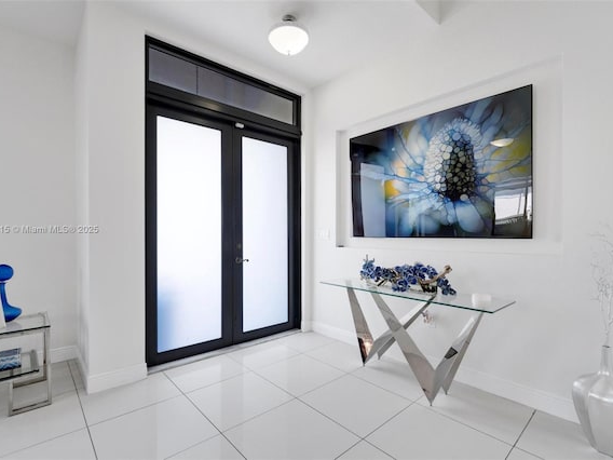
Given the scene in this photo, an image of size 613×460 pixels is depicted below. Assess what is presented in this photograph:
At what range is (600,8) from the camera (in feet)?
6.45

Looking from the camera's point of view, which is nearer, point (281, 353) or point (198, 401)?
point (198, 401)

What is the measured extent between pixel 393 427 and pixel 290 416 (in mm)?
684

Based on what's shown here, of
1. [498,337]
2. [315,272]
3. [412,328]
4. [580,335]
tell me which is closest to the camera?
[580,335]

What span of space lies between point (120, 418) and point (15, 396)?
3.24 feet

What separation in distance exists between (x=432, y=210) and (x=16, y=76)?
13.3 feet

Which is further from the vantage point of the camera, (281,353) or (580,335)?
(281,353)

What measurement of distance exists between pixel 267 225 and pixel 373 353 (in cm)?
184

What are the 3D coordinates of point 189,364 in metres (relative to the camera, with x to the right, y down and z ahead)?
(-1.11, 1.28, 2.93)

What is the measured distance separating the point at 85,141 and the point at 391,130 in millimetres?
2750

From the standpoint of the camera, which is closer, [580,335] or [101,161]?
[580,335]

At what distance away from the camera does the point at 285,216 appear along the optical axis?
12.8ft

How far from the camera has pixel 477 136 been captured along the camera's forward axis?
8.30ft

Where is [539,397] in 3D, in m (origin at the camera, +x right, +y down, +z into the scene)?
(1.65, 1.19, 2.19)

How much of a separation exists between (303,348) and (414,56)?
3153 mm

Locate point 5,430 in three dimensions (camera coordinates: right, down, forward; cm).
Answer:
(-191, 127, 195)

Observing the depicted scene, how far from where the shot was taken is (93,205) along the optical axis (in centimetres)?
245

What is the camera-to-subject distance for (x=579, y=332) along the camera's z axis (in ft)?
6.71

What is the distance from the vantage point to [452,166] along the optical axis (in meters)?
2.67

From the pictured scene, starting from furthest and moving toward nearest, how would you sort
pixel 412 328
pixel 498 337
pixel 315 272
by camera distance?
pixel 315 272 → pixel 412 328 → pixel 498 337

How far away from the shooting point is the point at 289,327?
393 centimetres

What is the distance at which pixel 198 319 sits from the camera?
3.15 meters

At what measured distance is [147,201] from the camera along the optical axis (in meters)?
2.81
